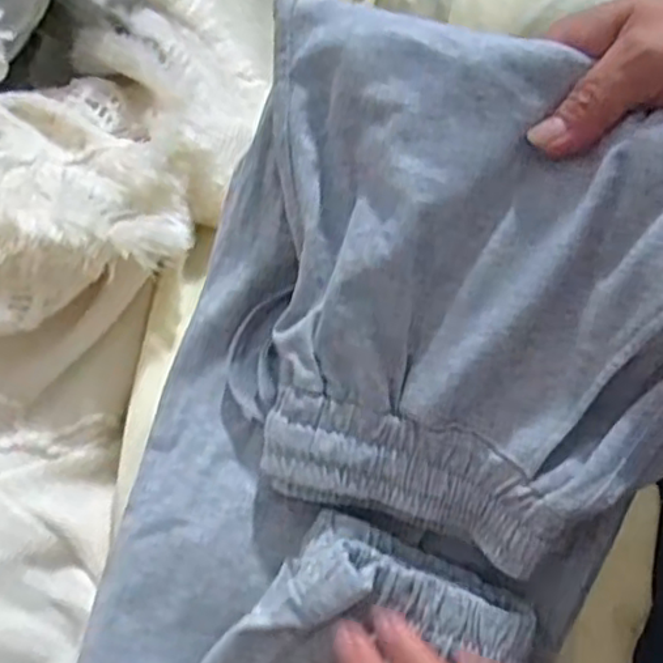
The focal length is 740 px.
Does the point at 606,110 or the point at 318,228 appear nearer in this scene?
the point at 606,110

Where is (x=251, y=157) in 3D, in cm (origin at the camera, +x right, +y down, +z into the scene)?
(-3.3, -8.3, 37.4)

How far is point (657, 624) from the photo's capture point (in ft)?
1.15

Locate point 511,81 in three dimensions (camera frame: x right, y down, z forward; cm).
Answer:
(7.6, -10.1, 29.8)

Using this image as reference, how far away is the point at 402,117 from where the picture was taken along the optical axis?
311 mm

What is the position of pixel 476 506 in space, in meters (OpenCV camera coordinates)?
(0.069, 0.080, 0.328)

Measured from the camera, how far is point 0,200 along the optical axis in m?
0.41

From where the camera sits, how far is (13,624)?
393 mm

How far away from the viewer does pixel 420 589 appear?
0.34m

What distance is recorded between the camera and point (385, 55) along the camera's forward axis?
315 mm

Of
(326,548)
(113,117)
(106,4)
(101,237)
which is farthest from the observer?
(106,4)

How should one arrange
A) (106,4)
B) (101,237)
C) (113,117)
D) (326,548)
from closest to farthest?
(326,548), (101,237), (113,117), (106,4)

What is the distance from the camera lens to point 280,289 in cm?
37.7

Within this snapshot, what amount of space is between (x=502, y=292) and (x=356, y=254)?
6.4 cm

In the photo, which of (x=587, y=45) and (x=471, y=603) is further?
(x=471, y=603)

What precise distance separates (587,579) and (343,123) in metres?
0.25

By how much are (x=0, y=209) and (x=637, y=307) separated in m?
0.31

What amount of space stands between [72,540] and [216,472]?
0.329 ft

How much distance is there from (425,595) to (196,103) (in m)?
0.34

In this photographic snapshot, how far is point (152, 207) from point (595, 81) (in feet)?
0.82

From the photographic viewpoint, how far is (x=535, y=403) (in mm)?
317

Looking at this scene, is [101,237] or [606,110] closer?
[606,110]

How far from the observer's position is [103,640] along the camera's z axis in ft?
1.16
